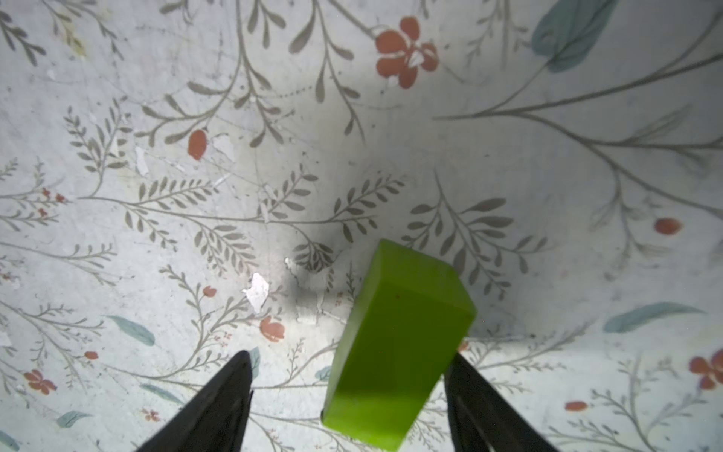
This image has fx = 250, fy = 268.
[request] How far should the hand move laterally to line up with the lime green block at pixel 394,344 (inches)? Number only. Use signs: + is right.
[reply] +0.6
